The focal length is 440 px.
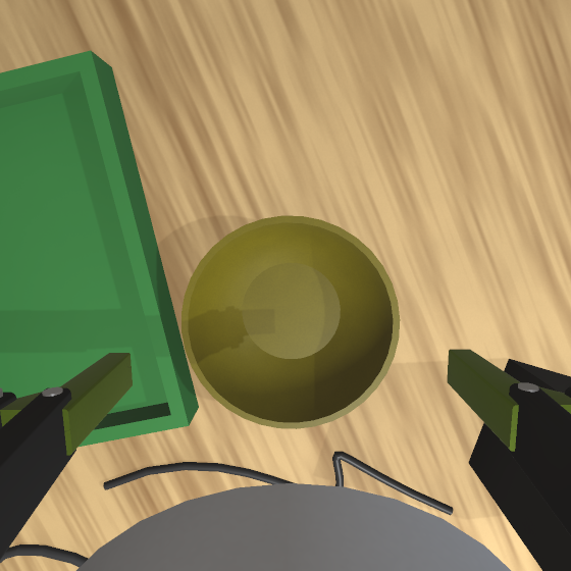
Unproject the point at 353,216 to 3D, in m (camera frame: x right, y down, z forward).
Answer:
(0.034, -0.034, 0.219)

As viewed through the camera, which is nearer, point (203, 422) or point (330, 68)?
point (330, 68)

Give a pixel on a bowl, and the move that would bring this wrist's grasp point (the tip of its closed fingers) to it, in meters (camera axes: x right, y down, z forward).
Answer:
[290,322], offset (0.001, -0.009, 0.075)

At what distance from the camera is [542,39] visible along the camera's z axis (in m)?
0.204

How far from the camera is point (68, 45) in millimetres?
211

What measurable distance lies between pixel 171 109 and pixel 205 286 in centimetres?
8.9

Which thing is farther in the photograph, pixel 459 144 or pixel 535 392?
pixel 459 144

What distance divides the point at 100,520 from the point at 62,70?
23.4 cm

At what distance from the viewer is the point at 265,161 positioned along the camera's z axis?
0.217 metres

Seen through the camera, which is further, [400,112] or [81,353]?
[81,353]

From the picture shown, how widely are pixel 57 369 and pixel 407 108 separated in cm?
22.2

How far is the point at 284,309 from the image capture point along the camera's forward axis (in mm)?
223

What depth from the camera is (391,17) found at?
0.205m

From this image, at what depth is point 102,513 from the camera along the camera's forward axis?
0.248m

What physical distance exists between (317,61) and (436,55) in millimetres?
56

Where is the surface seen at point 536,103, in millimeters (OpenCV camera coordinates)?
(119, -86, 209)

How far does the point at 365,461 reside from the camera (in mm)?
239

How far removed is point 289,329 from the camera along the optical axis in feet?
0.738

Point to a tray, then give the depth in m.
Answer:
(82,249), 0.223 m
